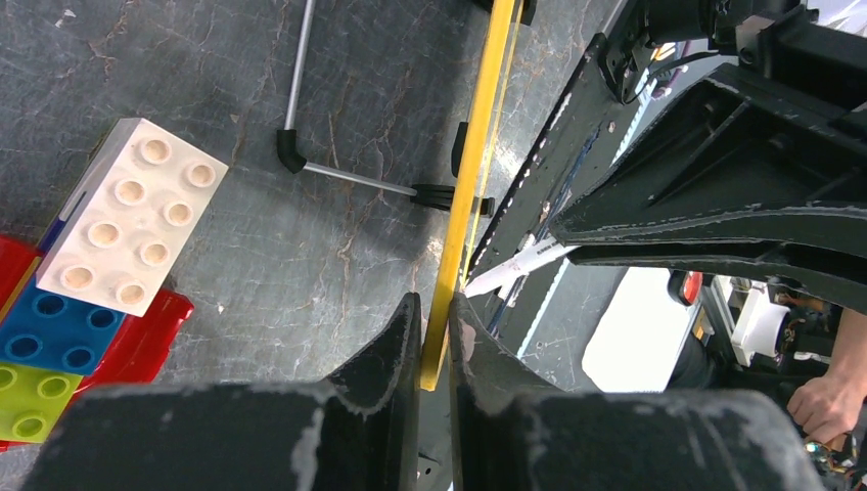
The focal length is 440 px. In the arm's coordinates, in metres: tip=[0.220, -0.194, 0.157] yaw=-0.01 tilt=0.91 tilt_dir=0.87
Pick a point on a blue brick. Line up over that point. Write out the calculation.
Blue brick: at (58, 331)
Where the gripper would land: (276, 234)
Offset right in the picture: about -0.102 m
Offset up in the picture: about -0.013 m
Picture right, in the arm's axes = (cos(yaw), sin(yaw)) = (cos(-0.01), sin(-0.01)) = (1.000, -0.010)
Picture up, in the arm's axes = (-sin(yaw), cos(yaw)) = (0.010, 1.000)
Move = offset right * picture right + offset up * picture up = -0.102 * (1.000, -0.010) + (-0.013) * (0.010, 1.000) = (-0.102, -0.012) m
Target = tip + move = (0.220, -0.194) + (-0.102, -0.012) = (0.118, -0.206) m
Distance to move = sqrt((-0.102)^2 + (-0.012)^2) = 0.103 m
Already lined up (within 0.02 m)? 0.103 >= 0.02, so no
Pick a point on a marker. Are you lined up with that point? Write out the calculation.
Marker: at (540, 255)
Where the gripper would land: (276, 234)
Offset right in the picture: about 0.060 m
Offset up in the picture: about 0.006 m (measured in the arm's xy plane; from this camera angle, the point appears below the landing spot)
Picture right, in the arm's axes = (cos(yaw), sin(yaw)) = (cos(-0.01), sin(-0.01)) = (1.000, -0.010)
Picture up, in the arm's axes = (-sin(yaw), cos(yaw)) = (0.010, 1.000)
Move = offset right * picture right + offset up * picture up = 0.060 * (1.000, -0.010) + 0.006 * (0.010, 1.000) = (0.060, 0.005) m
Target = tip + move = (0.220, -0.194) + (0.060, 0.005) = (0.280, -0.189) m
Distance to move = sqrt(0.060^2 + 0.005^2) = 0.060 m
Lined up (within 0.02 m)? 0.060 >= 0.02, so no
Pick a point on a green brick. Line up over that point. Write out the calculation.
Green brick: at (37, 389)
Where the gripper would land: (276, 234)
Offset right in the picture: about -0.112 m
Offset up in the picture: about -0.036 m
Picture right, in the arm's axes = (cos(yaw), sin(yaw)) = (cos(-0.01), sin(-0.01)) = (1.000, -0.010)
Picture up, in the arm's axes = (-sin(yaw), cos(yaw)) = (0.010, 1.000)
Move = offset right * picture right + offset up * picture up = -0.112 * (1.000, -0.010) + (-0.036) * (0.010, 1.000) = (-0.112, -0.035) m
Target = tip + move = (0.220, -0.194) + (-0.112, -0.035) = (0.108, -0.229) m
Distance to move = sqrt((-0.112)^2 + (-0.035)^2) = 0.117 m
Already lined up (within 0.02 m)? 0.117 >= 0.02, so no
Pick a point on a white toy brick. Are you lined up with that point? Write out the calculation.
White toy brick: at (145, 188)
Where the gripper would land: (276, 234)
Offset right in the picture: about -0.070 m
Offset up in the picture: about 0.038 m
Picture right, in the arm's axes = (cos(yaw), sin(yaw)) = (cos(-0.01), sin(-0.01)) = (1.000, -0.010)
Picture up, in the arm's axes = (-sin(yaw), cos(yaw)) = (0.010, 1.000)
Move = offset right * picture right + offset up * picture up = -0.070 * (1.000, -0.010) + 0.038 * (0.010, 1.000) = (-0.070, 0.039) m
Target = tip + move = (0.220, -0.194) + (-0.070, 0.039) = (0.150, -0.155) m
Distance to move = sqrt((-0.070)^2 + 0.039^2) = 0.080 m
Lined up (within 0.02 m)? 0.080 >= 0.02, so no
